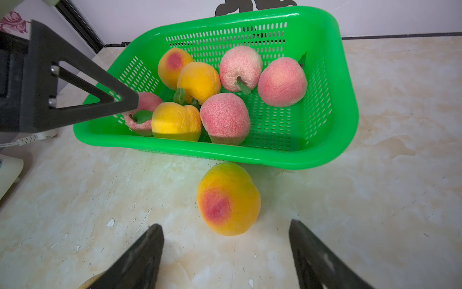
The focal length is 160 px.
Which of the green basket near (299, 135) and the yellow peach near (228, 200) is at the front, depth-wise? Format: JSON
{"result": "yellow peach"}
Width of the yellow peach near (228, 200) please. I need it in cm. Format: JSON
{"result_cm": 6.8}
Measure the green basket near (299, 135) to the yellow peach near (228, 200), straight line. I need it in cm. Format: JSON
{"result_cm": 15.8}
